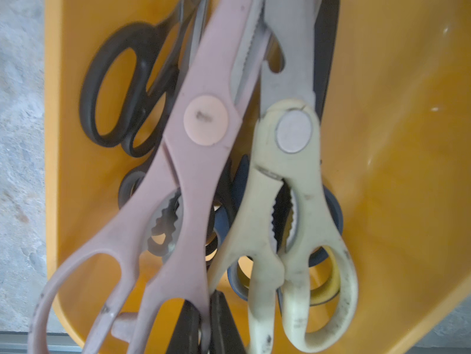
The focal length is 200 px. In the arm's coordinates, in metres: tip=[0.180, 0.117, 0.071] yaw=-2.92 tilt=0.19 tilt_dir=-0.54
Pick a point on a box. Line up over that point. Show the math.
Box: at (404, 153)
Spot straight below the gripper: (218, 226)
Gap right in the image: about 0.100 m
Gap up in the image: about 0.060 m
Image right, in the arm's axes = (cos(yaw), sin(yaw)) = (cos(-2.92), sin(-2.92)) = (-0.976, -0.220)
Image up, in the arm's axes = (-sin(yaw), cos(yaw)) = (0.220, -0.976)
Move = gap right * image right + gap up * image up = 0.100 * (-0.976, -0.220) + 0.060 * (0.220, -0.976) = (-0.084, -0.081) m
Target = tip + move = (0.180, 0.117) + (-0.084, -0.081) = (0.096, 0.036) m
Length of the move = sqrt((-0.084)^2 + (-0.081)^2) = 0.117 m
Lined up already (within 0.02 m)? 0.117 >= 0.02, so no
